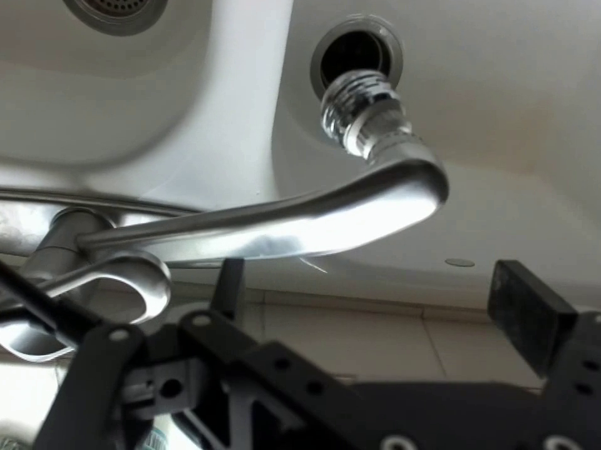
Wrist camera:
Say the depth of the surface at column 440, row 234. 49.7 centimetres or so.
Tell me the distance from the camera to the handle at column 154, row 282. It's 27.1 centimetres away.
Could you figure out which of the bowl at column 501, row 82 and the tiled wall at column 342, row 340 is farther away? The bowl sits farther back.
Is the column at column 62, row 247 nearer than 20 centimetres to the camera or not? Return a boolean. False
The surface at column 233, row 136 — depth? It's about 34.3 centimetres away.
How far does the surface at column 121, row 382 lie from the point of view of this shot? Maybe 9.1 centimetres.
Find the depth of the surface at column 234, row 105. The depth is 33.2 centimetres.
